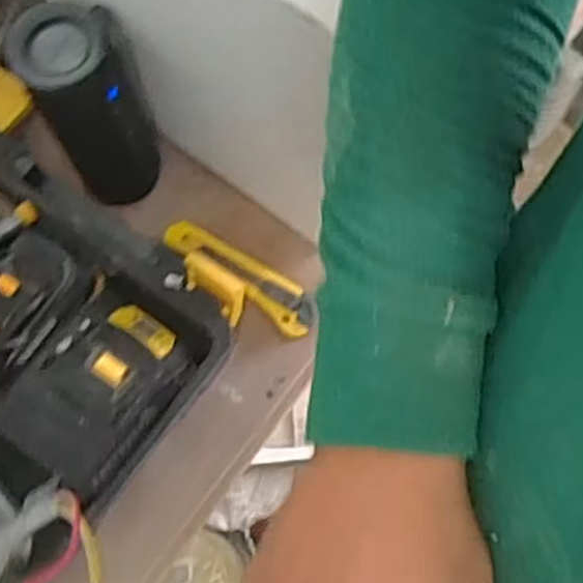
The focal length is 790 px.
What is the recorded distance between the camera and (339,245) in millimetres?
296

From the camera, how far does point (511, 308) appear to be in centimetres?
28.9

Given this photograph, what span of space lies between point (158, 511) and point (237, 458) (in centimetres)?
7.4

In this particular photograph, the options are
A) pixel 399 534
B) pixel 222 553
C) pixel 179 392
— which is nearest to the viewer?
pixel 399 534

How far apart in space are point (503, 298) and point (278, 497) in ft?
3.000

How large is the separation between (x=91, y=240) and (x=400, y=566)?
43.1 centimetres

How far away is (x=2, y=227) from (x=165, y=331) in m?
0.156

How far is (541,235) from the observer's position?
0.947ft

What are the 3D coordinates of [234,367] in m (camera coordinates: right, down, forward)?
(-0.046, 0.062, 0.643)

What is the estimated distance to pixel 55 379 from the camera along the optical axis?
56.3 cm

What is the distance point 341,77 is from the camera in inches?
11.96

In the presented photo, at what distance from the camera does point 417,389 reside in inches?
10.88

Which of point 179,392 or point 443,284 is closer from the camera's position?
point 443,284

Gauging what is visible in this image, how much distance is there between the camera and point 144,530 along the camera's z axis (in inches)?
23.72

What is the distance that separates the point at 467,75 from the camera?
0.284 m

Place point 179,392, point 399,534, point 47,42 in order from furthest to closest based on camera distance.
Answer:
point 179,392, point 47,42, point 399,534

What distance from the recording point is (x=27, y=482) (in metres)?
0.607

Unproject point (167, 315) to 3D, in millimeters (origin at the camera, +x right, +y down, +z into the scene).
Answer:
(-96, 19, 609)

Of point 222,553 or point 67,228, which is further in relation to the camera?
point 222,553

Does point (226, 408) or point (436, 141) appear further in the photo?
point (226, 408)

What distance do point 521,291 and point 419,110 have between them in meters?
0.075

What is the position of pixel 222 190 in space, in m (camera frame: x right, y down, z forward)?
(-0.062, -0.090, 0.705)

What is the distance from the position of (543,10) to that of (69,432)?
415 mm
